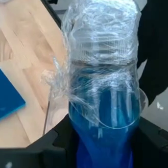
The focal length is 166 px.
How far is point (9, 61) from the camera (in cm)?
36.8
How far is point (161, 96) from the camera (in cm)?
170.5
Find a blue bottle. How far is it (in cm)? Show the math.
Position in the image: (102, 101)
Edges: (64, 86), (138, 86)
Apparent size = 138 − 64 = 74 px
Actual size ≈ 3.3 cm
Distance = focal length × actual size ÷ apparent size = 166 × 3.3 ÷ 74 = 7.4 cm
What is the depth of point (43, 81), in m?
0.37
